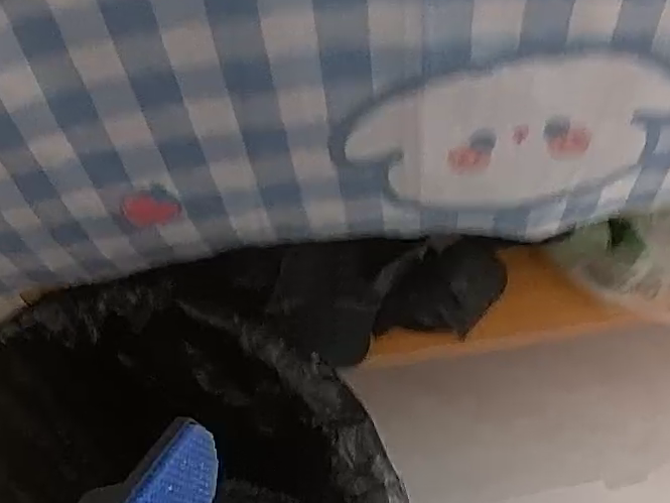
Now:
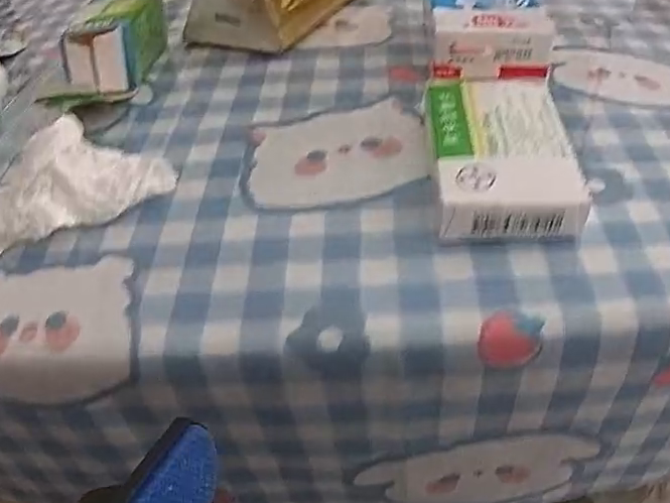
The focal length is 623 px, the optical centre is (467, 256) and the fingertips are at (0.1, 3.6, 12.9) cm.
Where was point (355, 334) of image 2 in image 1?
out of view
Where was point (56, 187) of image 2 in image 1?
out of view
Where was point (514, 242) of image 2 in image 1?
out of view
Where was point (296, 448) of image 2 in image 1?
[261, 74]
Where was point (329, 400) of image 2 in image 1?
out of view
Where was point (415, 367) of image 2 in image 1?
out of view
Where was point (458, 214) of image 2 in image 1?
out of view
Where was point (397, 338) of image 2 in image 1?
out of view
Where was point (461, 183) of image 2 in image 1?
out of view
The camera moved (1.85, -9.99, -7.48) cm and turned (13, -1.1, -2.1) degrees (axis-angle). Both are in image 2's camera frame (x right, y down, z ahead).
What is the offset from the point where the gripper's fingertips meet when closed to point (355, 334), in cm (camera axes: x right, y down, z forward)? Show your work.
Same point in image 1: out of view, so can't triangulate
Depth ≈ 22.0 cm
Right of the camera = (x - centre x) · depth / focal length = (355 - 467) · 22.0 / 623 = -4.0 cm
Down from the camera = (y - centre y) · depth / focal length = (334 - 256) · 22.0 / 623 = 2.8 cm
Offset = (right, down, depth) - fingertips = (-4.0, 2.8, 22.0) - (0.1, 3.6, 12.9) = (-4.1, -0.8, 9.1) cm
If I closed now, would that point be between the fingertips? no
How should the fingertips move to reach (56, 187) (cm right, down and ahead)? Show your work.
Same point in image 1: out of view, so can't triangulate
Depth ≈ 23.5 cm
Right of the camera ≈ -18.5 cm
Down from the camera ≈ -3.1 cm
Offset = (right, down, depth) - fingertips = (-18.5, -3.1, 23.5) - (0.1, 3.6, 12.9) = (-18.6, -6.7, 10.6) cm
If I closed now, would that point be between the fingertips? no
